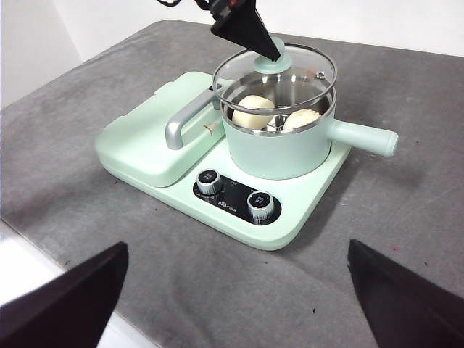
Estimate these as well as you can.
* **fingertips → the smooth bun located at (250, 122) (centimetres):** 32.8
